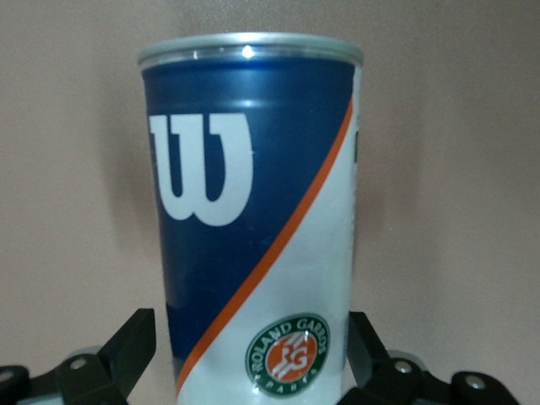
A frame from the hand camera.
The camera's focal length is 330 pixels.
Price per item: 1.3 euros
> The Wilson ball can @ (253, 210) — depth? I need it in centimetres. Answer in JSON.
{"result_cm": 8.8}
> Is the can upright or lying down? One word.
Upright
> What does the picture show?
A blue and white Wilson can with an orange stripe and a Roland Garros logo stands between two black gripper fingers against a plain beige background.
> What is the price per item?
1.3 euros
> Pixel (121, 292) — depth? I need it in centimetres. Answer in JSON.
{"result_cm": 18.1}
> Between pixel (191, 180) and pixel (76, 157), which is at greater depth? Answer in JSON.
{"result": "pixel (76, 157)"}
